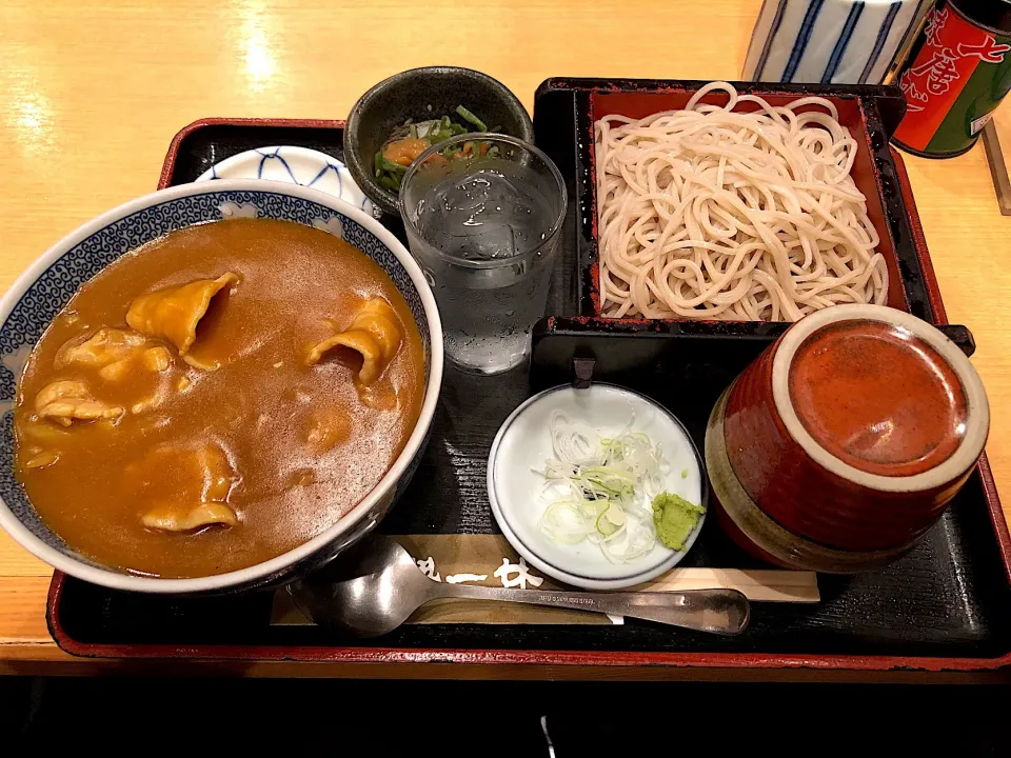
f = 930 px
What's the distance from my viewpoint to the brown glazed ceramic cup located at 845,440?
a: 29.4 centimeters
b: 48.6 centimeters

a

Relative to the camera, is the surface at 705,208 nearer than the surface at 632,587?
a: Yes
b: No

b

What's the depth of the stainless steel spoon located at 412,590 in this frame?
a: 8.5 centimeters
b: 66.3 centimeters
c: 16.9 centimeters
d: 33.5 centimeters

d

